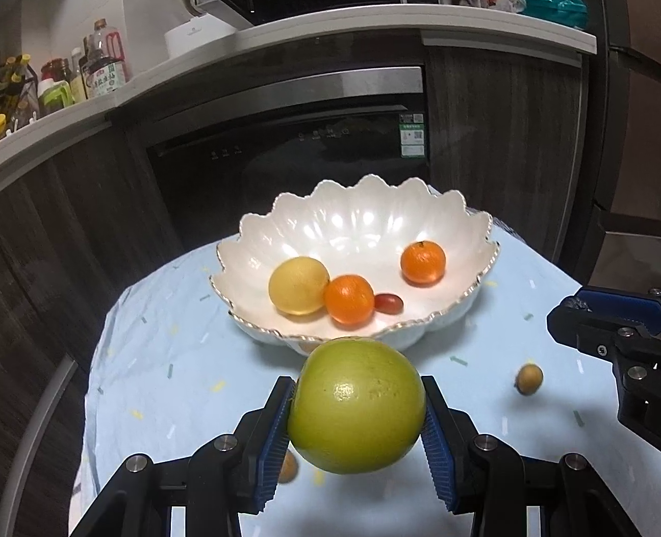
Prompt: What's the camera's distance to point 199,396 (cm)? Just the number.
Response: 25.1

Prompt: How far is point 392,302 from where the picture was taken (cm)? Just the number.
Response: 28.6

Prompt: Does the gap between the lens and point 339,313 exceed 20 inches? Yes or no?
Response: No.

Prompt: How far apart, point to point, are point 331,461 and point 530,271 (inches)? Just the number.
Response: 12.8

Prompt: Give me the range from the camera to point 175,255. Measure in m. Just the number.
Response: 0.742

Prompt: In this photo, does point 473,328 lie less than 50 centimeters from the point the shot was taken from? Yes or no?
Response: Yes.

